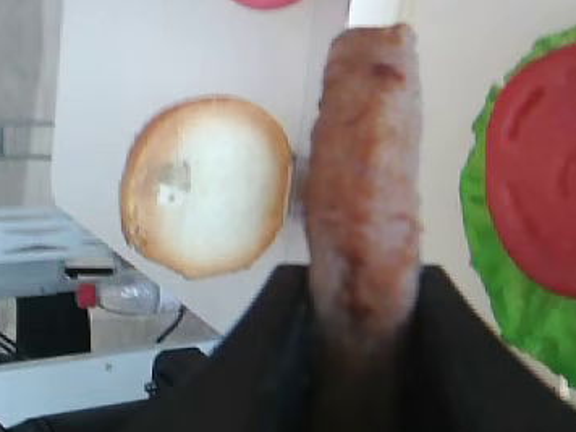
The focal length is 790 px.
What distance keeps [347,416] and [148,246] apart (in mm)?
307

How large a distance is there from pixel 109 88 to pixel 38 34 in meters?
3.214

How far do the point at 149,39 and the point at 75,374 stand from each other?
59.2 cm

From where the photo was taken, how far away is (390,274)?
0.103 metres

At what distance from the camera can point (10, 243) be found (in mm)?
1332

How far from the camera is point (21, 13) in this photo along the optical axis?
143.13 inches

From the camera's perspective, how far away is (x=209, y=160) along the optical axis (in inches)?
16.10

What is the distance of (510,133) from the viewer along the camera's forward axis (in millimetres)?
279

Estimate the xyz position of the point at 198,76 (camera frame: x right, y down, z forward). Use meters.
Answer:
(-0.062, -0.097, 0.549)

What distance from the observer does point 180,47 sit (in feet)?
1.871

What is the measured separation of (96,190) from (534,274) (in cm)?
51.0

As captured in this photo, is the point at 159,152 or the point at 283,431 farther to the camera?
the point at 159,152

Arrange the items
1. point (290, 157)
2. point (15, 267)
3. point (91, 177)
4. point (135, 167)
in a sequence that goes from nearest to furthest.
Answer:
point (135, 167) → point (290, 157) → point (91, 177) → point (15, 267)

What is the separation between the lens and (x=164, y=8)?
592 mm

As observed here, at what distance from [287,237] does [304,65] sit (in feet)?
0.315

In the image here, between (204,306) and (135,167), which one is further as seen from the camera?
(204,306)

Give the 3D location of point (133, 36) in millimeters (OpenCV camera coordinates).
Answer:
(-123, -144, 638)

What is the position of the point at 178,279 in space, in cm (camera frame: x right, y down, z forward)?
(-7.7, 4.4, 57.5)

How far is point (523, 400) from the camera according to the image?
8.0cm

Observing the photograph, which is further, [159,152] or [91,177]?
[91,177]

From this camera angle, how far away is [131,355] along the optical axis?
1.115 m

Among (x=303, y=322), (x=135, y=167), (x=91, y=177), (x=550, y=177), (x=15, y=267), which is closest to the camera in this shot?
(x=303, y=322)

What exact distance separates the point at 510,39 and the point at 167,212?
18.9 centimetres
